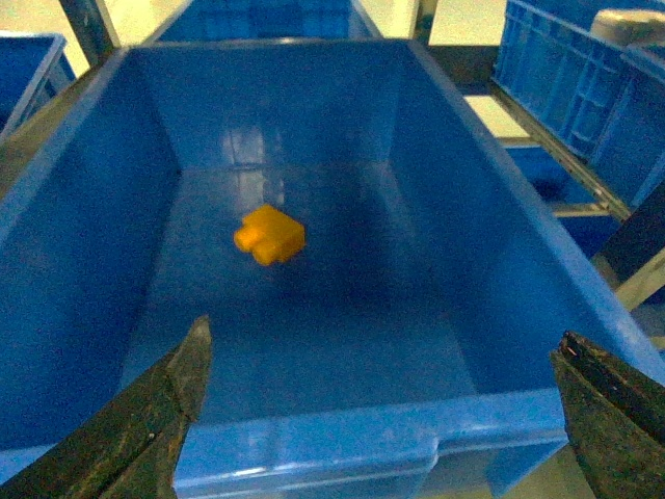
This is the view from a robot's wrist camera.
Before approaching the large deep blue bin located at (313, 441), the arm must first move 0.8 inches to the left and 2.8 inches down.
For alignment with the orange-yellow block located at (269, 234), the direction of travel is left.
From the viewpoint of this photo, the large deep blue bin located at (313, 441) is 6.3 inches away.
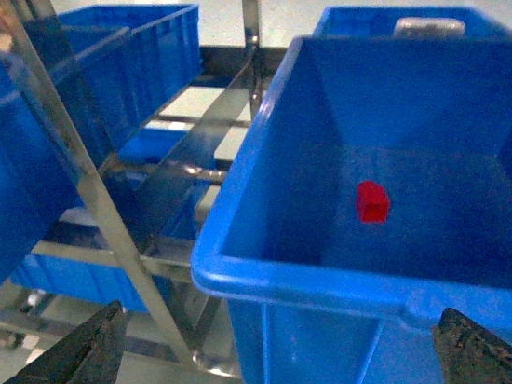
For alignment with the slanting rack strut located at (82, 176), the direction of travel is left.
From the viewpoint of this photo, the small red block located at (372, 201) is 18.3 inches away.
